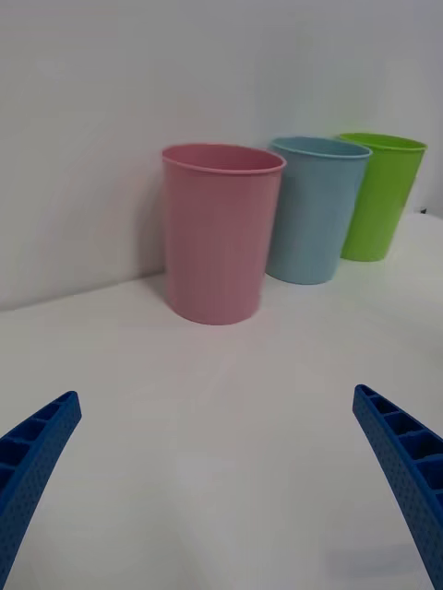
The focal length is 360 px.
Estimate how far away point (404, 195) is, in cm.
67.6
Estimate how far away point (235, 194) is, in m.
0.428
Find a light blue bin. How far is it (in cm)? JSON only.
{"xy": [313, 212], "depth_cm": 57.6}
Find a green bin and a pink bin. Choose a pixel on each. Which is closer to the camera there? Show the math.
Green bin: at (380, 197), depth ~ 66.2 cm
Pink bin: at (220, 234), depth ~ 45.7 cm
Depths: 45.7 < 66.2
Closer: pink bin
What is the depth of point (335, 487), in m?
0.322
